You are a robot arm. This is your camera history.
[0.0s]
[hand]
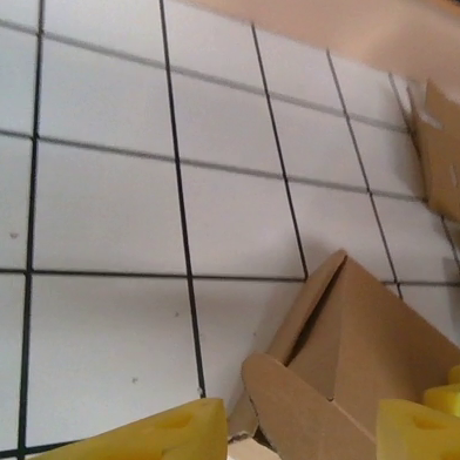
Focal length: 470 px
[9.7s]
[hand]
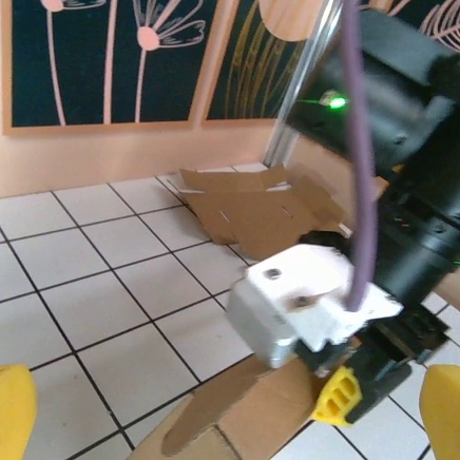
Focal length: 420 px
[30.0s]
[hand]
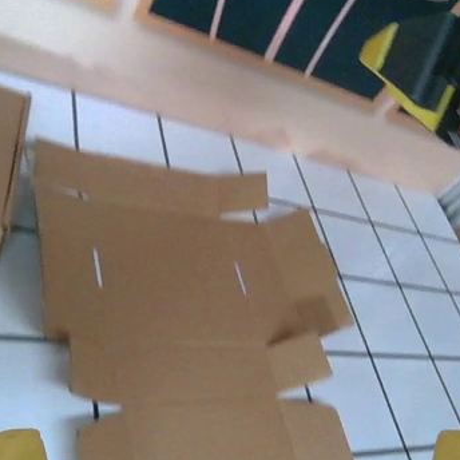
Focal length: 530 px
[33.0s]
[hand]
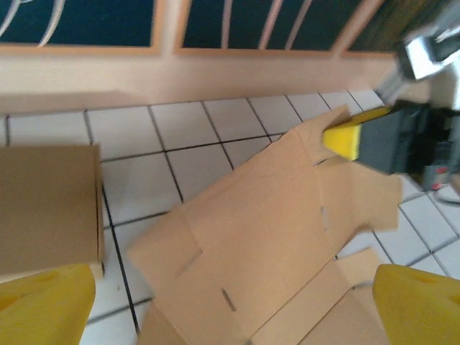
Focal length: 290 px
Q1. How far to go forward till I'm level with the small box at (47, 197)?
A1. 7.6 inches

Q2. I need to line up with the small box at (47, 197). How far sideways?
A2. left: 7.8 inches

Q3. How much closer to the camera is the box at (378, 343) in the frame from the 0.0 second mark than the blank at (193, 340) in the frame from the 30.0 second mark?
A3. 6.8 inches

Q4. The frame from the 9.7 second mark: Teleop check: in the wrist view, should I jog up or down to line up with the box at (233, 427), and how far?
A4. down: 4.8 inches

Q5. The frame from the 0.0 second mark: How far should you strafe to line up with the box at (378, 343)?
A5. right: 1.9 inches

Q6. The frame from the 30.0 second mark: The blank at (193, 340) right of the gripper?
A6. no

